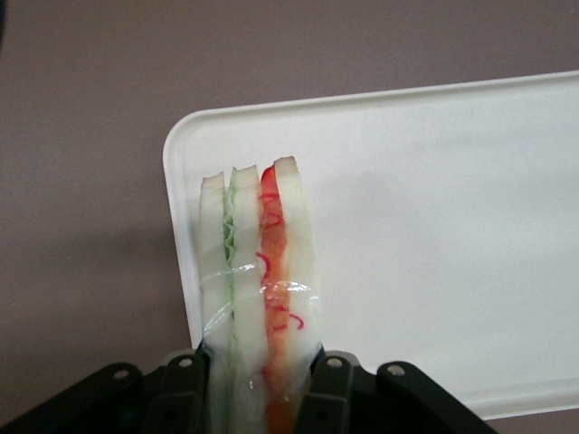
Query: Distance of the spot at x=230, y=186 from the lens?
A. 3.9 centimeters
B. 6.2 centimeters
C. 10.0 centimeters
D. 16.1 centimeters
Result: D
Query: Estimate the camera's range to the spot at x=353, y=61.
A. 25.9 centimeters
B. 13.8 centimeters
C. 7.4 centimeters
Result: A
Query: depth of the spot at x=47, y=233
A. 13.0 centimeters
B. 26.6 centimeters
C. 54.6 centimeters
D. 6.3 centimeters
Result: B
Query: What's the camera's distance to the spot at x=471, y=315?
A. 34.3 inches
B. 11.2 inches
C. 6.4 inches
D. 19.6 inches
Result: B
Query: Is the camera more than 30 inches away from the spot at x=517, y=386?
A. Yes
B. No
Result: B
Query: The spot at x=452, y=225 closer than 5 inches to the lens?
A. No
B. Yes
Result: A
